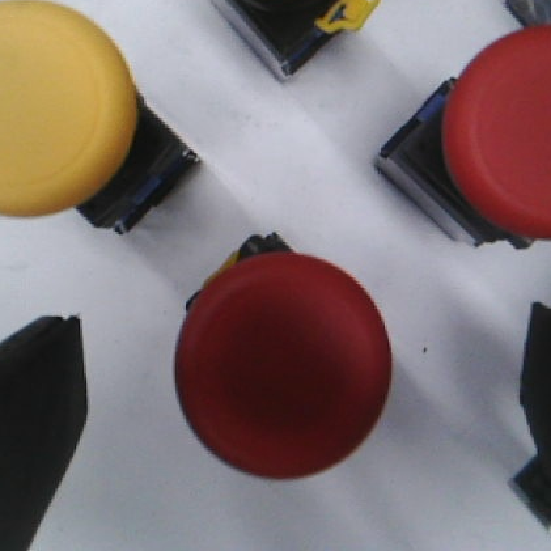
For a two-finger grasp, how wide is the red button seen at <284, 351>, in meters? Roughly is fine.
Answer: 0.04
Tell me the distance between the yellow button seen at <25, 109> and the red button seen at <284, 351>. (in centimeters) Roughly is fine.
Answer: 6
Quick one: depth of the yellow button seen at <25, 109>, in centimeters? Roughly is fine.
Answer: 11
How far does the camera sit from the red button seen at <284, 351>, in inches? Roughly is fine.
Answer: 4
